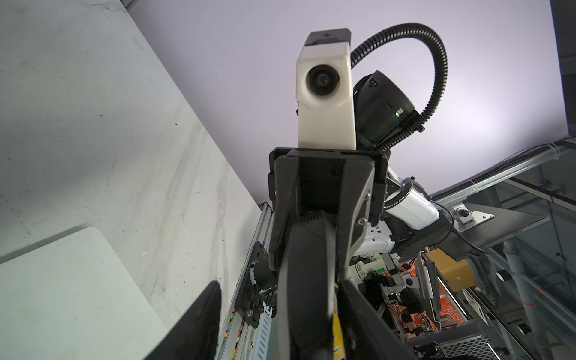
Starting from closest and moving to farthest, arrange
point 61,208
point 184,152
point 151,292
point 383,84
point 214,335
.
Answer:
point 214,335 → point 383,84 → point 61,208 → point 151,292 → point 184,152

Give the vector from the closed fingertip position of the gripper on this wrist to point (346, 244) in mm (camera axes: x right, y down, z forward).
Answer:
(33, -17, 12)

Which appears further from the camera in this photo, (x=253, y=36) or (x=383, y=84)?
(x=253, y=36)

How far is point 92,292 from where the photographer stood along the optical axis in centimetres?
22.0

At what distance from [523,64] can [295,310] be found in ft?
2.932

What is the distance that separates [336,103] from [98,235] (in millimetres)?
307

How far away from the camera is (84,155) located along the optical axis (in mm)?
286

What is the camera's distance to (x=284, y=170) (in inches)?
5.95

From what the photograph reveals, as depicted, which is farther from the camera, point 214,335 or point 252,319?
point 252,319

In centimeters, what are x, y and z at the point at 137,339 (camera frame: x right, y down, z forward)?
(-17.1, 17.8, 23.7)

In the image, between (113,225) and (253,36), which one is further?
(253,36)

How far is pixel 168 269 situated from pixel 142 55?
498 millimetres

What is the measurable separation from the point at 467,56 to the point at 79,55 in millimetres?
912

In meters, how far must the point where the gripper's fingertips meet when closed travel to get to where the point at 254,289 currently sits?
0.414

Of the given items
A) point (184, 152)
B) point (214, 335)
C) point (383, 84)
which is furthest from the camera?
point (184, 152)

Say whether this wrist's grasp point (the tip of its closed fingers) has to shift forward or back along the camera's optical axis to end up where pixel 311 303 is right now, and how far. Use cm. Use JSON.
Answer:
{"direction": "back", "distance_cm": 2.1}

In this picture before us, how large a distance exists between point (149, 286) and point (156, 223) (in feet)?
0.300

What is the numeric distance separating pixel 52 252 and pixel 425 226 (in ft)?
1.844

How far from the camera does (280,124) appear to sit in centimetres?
67.9

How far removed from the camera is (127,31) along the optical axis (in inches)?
19.85

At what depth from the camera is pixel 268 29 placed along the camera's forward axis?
0.593 metres

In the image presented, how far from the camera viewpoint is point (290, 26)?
587 millimetres

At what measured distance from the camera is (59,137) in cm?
26.9

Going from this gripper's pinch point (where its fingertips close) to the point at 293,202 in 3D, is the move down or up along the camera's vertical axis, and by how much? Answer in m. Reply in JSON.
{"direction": "up", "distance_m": 0.035}

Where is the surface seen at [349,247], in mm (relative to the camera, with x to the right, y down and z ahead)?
(35, 35, 108)

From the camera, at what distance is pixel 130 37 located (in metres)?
0.502

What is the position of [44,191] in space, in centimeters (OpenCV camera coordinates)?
(-27.5, 1.5, 23.2)
